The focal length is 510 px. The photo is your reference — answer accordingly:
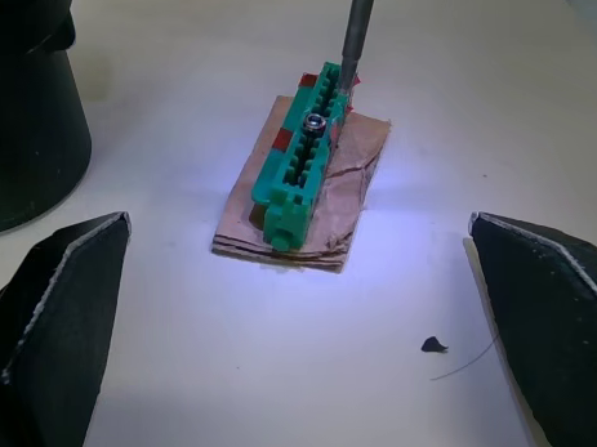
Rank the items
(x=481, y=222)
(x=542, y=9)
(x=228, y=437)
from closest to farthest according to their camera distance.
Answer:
1. (x=228, y=437)
2. (x=481, y=222)
3. (x=542, y=9)

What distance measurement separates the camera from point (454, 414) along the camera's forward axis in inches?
3.39

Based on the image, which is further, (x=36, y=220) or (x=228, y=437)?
(x=36, y=220)

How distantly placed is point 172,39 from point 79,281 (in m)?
0.092

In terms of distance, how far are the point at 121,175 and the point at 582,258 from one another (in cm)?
9.0

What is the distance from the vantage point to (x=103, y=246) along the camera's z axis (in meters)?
0.089

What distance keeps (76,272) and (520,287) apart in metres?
0.072

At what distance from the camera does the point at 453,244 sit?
107 millimetres

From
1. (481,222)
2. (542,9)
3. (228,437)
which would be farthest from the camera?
(542,9)

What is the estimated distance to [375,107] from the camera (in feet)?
0.430

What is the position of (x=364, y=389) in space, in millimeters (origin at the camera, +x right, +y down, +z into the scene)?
(11, 28, 87)

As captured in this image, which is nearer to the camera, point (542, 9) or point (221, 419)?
point (221, 419)

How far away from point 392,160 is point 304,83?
0.090ft

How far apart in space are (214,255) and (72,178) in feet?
0.120

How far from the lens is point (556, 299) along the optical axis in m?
0.077

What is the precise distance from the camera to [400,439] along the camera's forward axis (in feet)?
0.271

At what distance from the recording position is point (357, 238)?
0.106 meters

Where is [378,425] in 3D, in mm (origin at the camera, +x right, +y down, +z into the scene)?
(13, 32, 84)

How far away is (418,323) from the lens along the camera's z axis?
96mm

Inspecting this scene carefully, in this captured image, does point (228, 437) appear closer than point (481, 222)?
Yes

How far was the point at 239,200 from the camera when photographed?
0.345 feet

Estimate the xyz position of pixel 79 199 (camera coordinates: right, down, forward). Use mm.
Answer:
(-48, -5, 107)

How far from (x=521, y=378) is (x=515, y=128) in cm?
6.8
